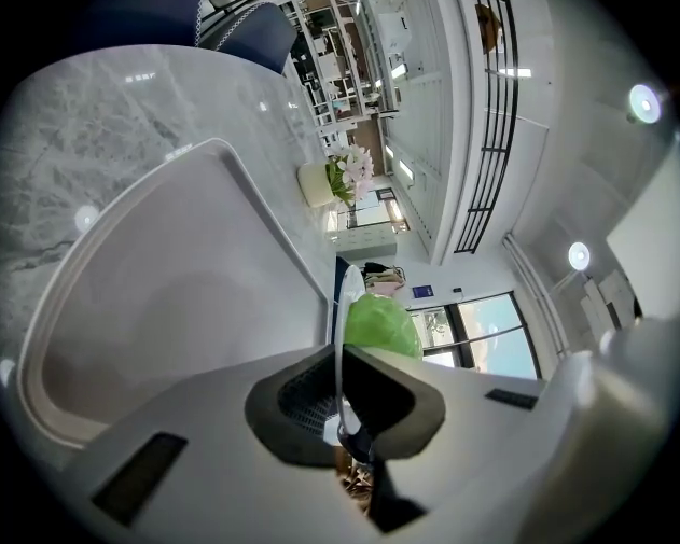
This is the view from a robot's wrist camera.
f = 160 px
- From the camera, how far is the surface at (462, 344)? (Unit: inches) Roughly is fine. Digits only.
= 112
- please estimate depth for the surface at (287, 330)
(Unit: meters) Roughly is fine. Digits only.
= 0.25
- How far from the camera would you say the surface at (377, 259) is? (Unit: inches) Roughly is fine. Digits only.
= 168
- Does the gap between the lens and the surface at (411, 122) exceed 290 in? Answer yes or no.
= No.
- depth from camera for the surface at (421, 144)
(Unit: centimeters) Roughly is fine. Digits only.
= 301
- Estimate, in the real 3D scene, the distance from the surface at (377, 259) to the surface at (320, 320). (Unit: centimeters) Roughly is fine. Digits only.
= 406
